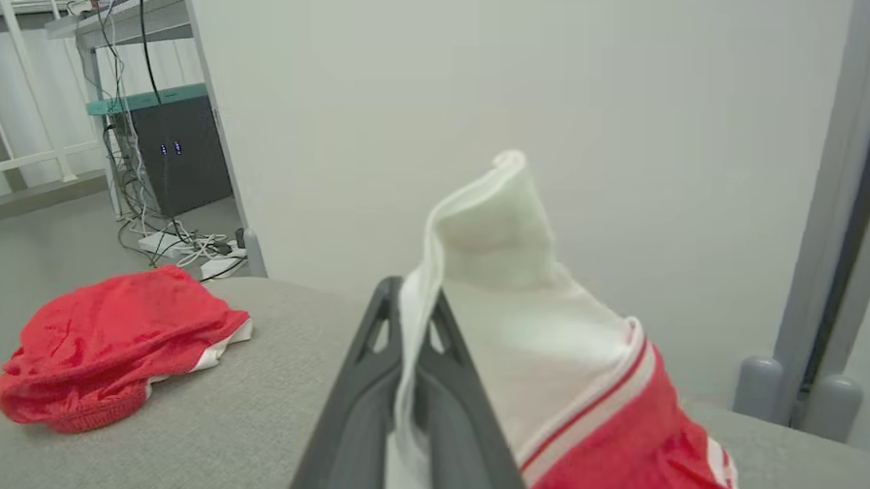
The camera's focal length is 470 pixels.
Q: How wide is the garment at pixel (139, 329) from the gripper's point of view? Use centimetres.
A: 20.3 centimeters
